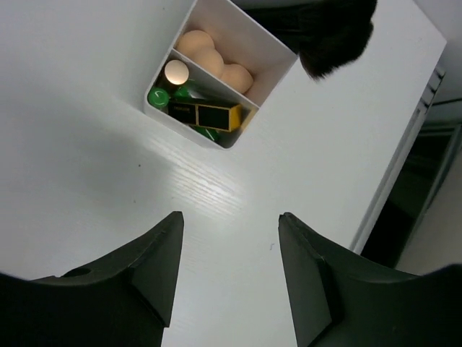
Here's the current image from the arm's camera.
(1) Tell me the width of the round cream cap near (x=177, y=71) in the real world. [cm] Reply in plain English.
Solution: The true width of the round cream cap near (x=177, y=71) is 2.1cm.
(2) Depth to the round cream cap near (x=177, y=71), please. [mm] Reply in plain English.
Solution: The range from the camera to the round cream cap near (x=177, y=71) is 240mm.
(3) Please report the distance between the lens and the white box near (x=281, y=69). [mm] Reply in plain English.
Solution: The white box near (x=281, y=69) is at a depth of 260mm.
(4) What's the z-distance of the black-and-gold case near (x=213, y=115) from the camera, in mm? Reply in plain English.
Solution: From the viewpoint of this photo, the black-and-gold case near (x=213, y=115) is 266mm away.
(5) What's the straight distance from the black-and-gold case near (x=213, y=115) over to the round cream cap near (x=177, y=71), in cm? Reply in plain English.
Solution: The black-and-gold case near (x=213, y=115) and the round cream cap near (x=177, y=71) sit about 5.0cm from each other.
